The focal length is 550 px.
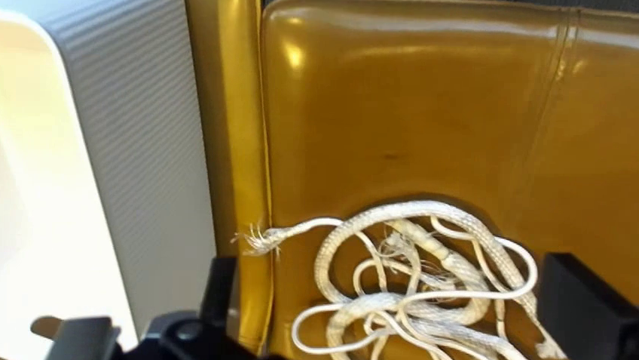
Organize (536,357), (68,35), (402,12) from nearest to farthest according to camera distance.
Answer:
(68,35) → (402,12) → (536,357)

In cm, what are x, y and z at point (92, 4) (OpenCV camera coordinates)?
(-15.3, -11.8, 37.5)

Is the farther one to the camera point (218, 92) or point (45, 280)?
point (45, 280)

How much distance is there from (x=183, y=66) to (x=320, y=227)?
0.20 meters

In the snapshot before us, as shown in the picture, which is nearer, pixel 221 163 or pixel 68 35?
pixel 68 35

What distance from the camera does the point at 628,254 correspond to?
18.92 inches

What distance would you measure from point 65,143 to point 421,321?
16.60 inches

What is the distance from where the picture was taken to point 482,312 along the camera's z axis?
1.804 ft

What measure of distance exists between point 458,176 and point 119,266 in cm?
29.3

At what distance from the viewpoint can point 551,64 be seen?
16.73 inches

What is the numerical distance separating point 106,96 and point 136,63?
0.137 ft

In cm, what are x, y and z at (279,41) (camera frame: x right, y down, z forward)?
(-3.4, -11.5, 46.8)

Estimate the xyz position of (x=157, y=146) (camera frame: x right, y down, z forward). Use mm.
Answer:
(-133, -28, 448)

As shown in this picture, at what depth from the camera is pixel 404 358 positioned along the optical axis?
1.960 ft

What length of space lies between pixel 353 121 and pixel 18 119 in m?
0.37

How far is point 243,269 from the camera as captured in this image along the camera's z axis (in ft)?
1.97

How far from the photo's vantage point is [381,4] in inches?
17.63

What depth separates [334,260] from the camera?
1.879 ft

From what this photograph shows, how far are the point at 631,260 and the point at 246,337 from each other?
0.39 metres

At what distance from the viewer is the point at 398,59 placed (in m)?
0.45

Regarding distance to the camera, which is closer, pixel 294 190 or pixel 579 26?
pixel 579 26

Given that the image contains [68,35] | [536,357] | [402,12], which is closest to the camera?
[68,35]

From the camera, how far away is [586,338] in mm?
134
